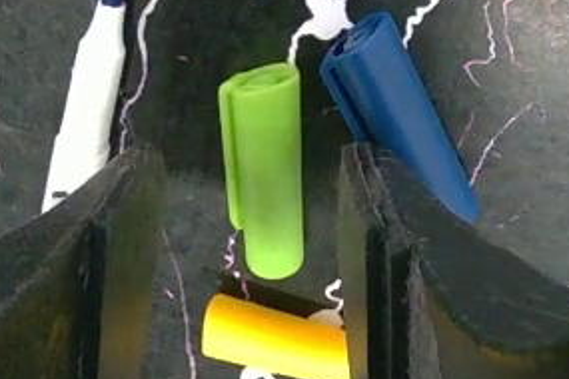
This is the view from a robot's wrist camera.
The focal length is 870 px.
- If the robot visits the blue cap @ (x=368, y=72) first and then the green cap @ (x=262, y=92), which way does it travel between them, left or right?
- left
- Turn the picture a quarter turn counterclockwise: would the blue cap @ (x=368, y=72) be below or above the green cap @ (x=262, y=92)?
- above
